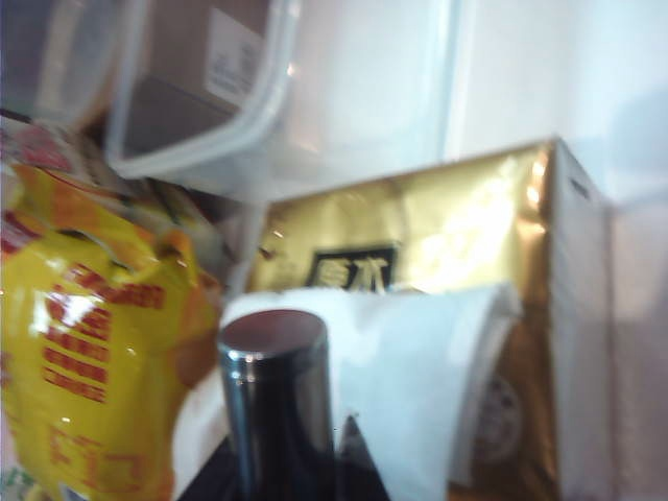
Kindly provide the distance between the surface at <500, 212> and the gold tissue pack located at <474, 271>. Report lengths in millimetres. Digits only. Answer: 19
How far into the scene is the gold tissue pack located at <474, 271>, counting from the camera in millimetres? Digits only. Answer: 142
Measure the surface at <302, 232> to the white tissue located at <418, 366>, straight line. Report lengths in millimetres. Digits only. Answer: 87
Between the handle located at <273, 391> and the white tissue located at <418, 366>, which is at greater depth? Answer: white tissue
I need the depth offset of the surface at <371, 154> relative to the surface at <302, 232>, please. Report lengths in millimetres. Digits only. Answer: 67
